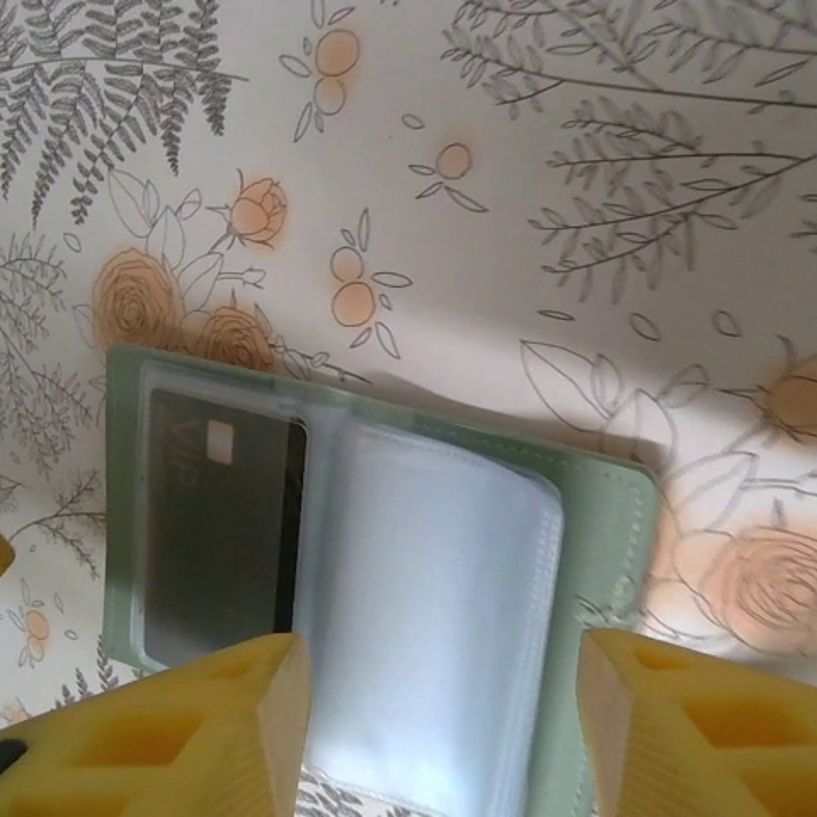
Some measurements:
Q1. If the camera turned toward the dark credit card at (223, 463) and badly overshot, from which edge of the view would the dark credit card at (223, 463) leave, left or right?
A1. right

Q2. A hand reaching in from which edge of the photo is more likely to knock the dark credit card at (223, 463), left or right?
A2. left

